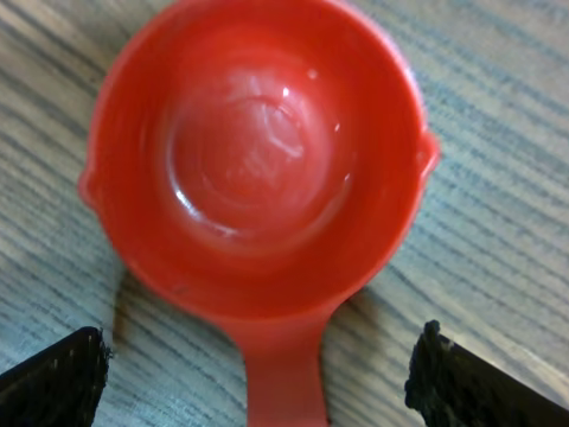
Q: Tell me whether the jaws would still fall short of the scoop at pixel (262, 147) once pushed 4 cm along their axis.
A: no
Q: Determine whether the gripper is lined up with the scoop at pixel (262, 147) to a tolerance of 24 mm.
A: no
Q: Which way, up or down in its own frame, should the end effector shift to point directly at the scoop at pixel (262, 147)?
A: up
